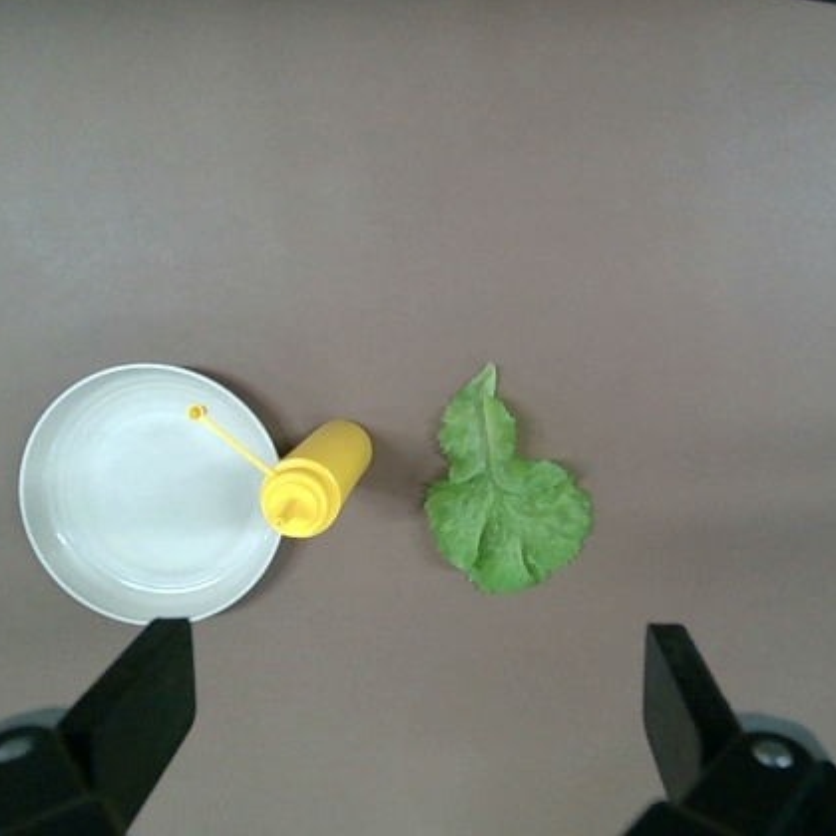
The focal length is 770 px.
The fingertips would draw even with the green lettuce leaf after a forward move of 16 in.
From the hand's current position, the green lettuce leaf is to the right.
